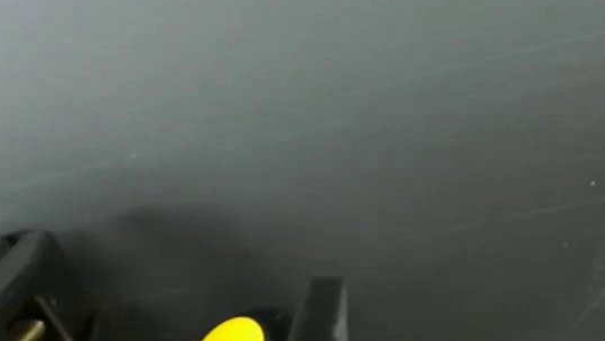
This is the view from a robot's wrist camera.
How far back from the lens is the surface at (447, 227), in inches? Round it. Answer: Depth: 13 in.
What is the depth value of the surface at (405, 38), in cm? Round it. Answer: About 30 cm from the camera.
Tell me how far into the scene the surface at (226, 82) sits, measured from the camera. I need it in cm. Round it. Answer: About 31 cm.
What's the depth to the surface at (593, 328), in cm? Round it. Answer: Estimated at 34 cm.
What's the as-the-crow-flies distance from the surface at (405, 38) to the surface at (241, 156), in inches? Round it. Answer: Approximately 3 in.
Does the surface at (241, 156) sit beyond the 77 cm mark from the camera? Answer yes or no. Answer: No
